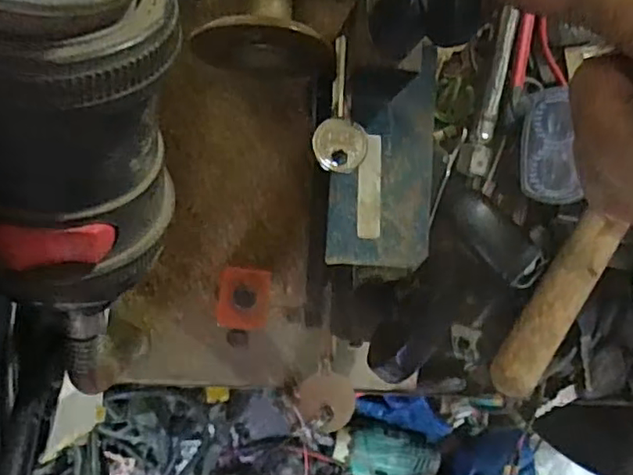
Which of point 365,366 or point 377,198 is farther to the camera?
point 365,366

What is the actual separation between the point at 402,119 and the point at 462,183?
95 millimetres

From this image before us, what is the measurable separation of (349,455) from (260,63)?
663 mm

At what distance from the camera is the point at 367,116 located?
0.906ft

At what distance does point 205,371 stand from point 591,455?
0.335m

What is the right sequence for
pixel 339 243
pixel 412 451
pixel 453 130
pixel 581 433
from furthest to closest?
pixel 412 451, pixel 581 433, pixel 453 130, pixel 339 243

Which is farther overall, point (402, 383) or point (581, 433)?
point (581, 433)

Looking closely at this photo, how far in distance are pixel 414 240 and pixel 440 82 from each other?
13.5cm

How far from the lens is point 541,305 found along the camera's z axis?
326 millimetres

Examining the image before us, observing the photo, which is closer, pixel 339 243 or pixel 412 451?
pixel 339 243

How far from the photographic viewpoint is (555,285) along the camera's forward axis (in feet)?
1.076

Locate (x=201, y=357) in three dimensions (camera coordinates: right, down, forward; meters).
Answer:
(-0.058, 0.060, 0.310)

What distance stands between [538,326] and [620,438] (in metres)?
0.185

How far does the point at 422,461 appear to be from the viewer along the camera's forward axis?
814mm

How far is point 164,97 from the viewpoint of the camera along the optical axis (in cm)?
29.6

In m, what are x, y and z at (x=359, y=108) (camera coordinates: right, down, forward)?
(0.019, -0.058, 0.276)

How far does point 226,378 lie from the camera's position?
0.312 metres

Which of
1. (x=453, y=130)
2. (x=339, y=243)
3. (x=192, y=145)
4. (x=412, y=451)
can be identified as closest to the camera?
(x=339, y=243)

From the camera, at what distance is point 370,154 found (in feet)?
0.901

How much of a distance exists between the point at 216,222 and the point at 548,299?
0.178 meters

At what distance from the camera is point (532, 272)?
34.6 cm

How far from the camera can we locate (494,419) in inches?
32.76

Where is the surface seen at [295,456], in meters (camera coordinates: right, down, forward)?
(-0.028, 0.295, 0.835)
